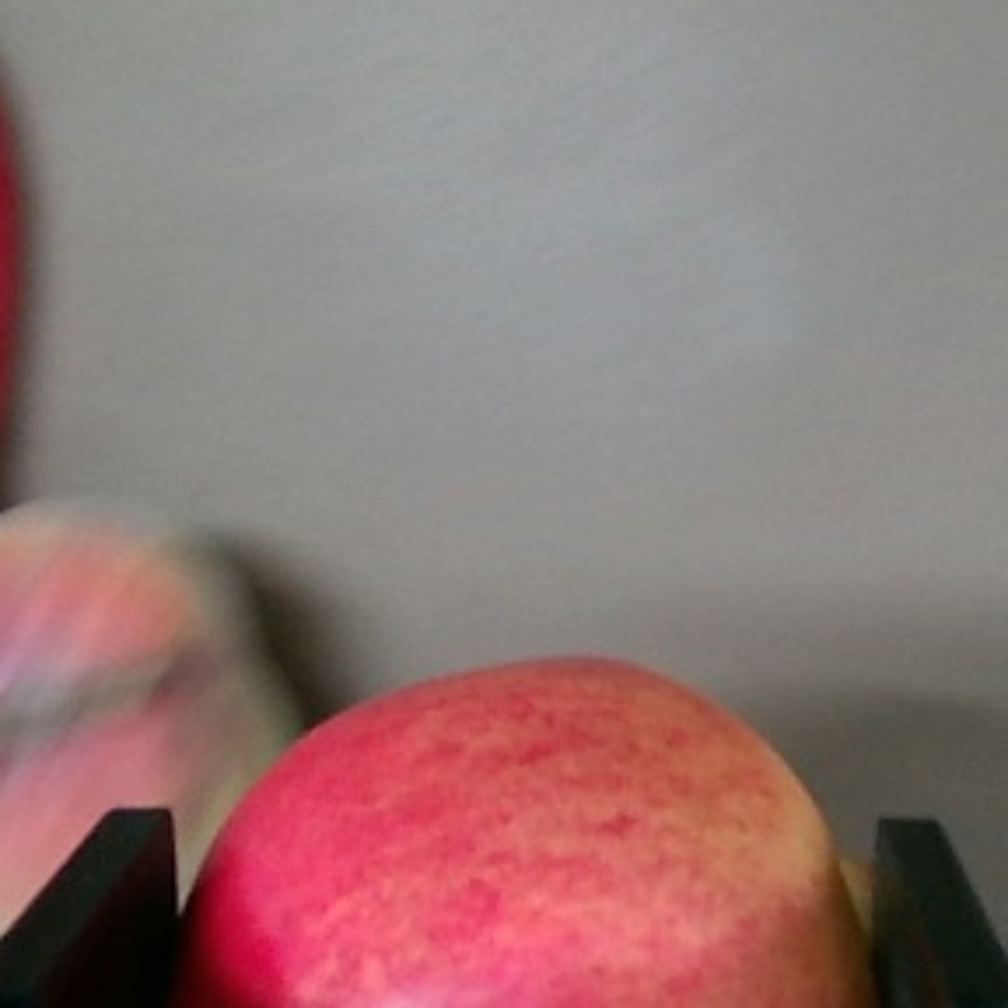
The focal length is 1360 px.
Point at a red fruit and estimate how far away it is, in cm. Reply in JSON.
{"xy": [526, 939], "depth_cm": 11.9}
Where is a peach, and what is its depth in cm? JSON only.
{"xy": [61, 666], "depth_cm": 24.3}
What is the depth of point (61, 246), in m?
0.299
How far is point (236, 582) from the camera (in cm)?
28.9
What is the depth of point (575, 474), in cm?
27.7
